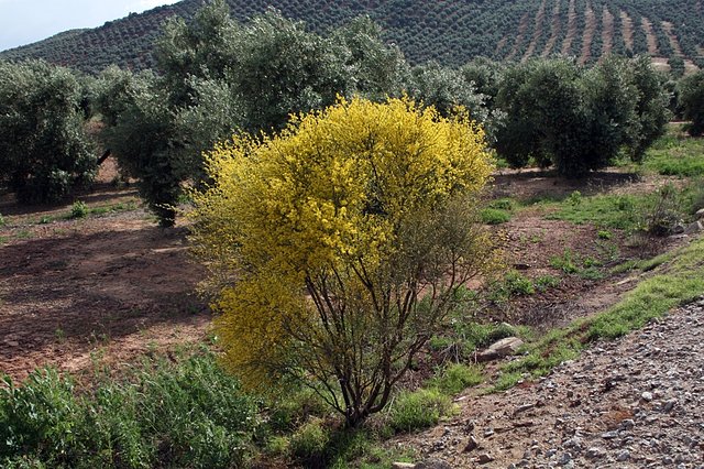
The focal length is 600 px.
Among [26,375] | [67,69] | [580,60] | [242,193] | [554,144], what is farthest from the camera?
[580,60]

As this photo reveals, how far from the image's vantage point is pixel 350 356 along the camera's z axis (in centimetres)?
778

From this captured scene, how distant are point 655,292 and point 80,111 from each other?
24.7m

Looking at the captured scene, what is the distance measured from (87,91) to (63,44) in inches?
1391

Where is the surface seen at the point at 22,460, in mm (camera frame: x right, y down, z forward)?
(-3708, 2544, 6758)

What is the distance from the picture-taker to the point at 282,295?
7070 mm

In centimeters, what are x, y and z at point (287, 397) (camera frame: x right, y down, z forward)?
(-93, 237, 872)

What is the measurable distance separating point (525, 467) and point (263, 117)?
1044 cm

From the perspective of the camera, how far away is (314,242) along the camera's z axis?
263 inches

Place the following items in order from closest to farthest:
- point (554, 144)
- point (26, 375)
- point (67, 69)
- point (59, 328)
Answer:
point (26, 375), point (59, 328), point (554, 144), point (67, 69)

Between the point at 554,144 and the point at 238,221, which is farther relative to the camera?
the point at 554,144

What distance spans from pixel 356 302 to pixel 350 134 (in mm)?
2139

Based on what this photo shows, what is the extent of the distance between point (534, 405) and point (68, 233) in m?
16.3

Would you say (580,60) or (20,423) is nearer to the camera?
(20,423)

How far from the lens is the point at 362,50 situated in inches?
720

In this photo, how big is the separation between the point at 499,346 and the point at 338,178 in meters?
4.93

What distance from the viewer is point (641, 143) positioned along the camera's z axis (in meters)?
23.2

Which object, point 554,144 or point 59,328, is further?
point 554,144

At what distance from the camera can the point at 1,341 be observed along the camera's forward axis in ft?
34.6

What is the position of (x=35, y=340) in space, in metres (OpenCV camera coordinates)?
(-5.62, 1.89, 10.67)

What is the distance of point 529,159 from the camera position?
1085 inches

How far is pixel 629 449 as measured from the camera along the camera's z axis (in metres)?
5.81

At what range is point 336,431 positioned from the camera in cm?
825
